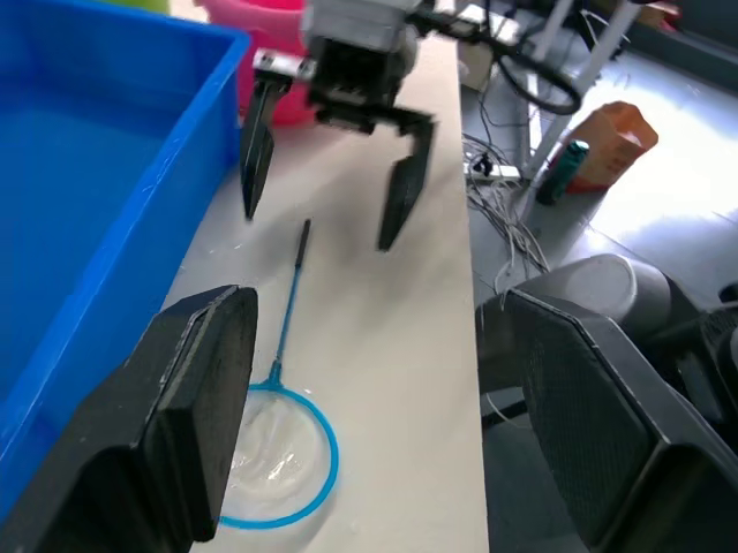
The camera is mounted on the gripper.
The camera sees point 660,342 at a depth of 34.5 centimeters.
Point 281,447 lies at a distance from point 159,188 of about 11.8 centimeters.
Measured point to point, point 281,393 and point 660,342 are 30.5 centimeters apart.
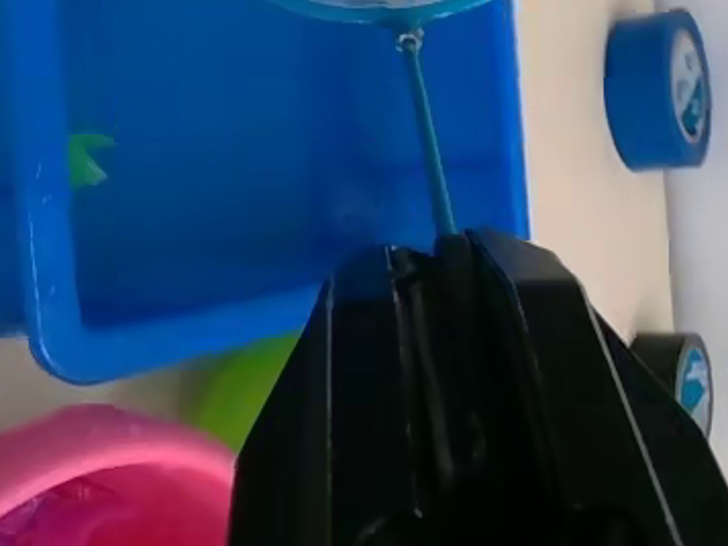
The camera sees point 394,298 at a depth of 7.4 centimeters.
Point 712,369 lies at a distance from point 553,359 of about 66.4 centimeters.
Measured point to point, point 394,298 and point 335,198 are 20.8 centimeters apart.
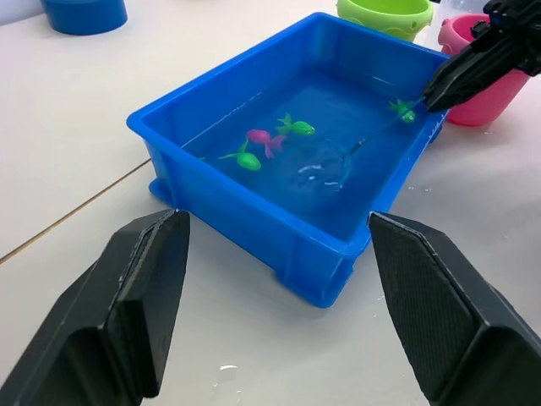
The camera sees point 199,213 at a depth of 24.6 centimeters.
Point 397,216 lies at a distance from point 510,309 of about 3.6 centimeters.
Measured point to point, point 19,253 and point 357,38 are 35.9 centimeters apart.
